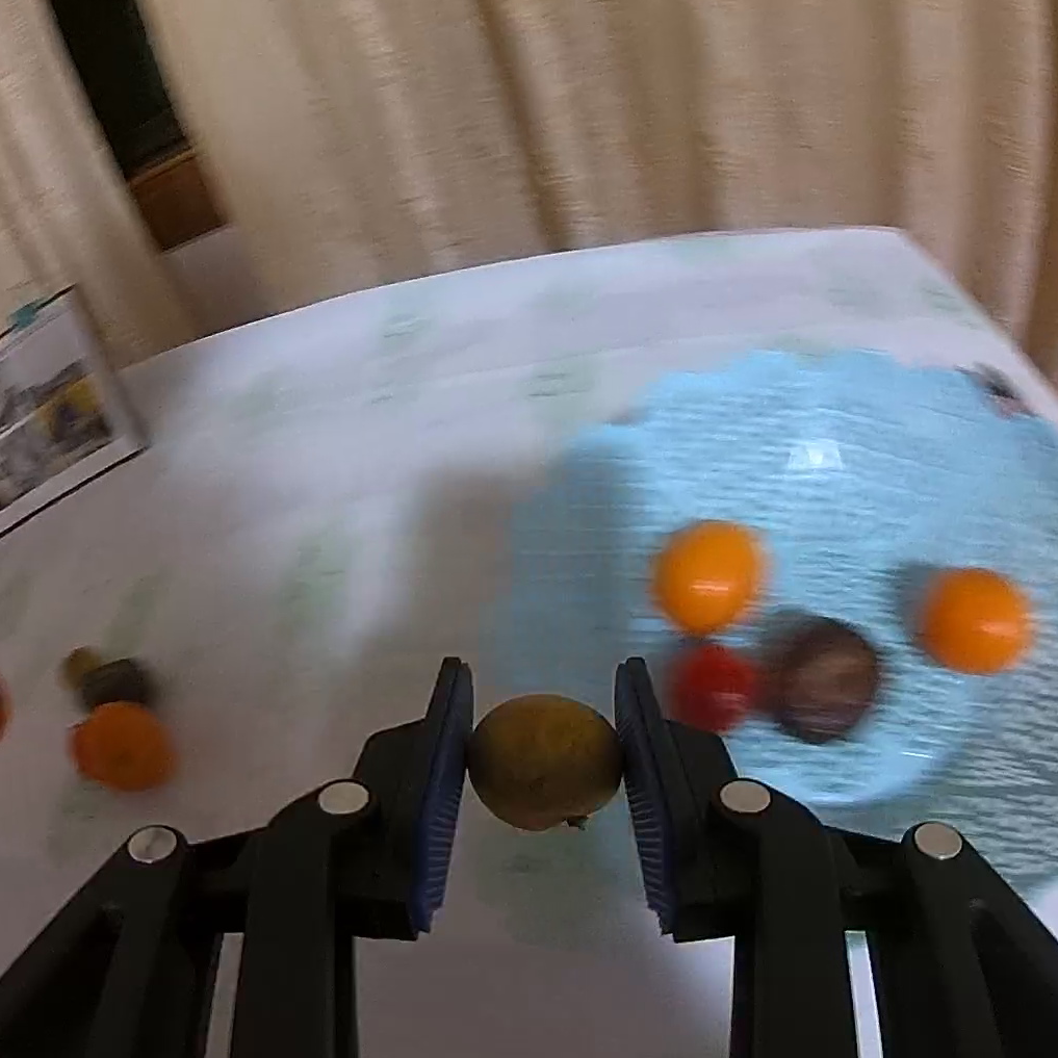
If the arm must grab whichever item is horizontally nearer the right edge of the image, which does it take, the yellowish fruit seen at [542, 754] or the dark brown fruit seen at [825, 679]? The dark brown fruit.
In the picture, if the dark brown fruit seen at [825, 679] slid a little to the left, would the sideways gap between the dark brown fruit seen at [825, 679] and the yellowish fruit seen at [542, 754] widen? No.
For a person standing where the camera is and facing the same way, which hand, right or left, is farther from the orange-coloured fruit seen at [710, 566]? Left.
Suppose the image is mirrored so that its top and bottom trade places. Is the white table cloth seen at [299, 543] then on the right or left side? Left.
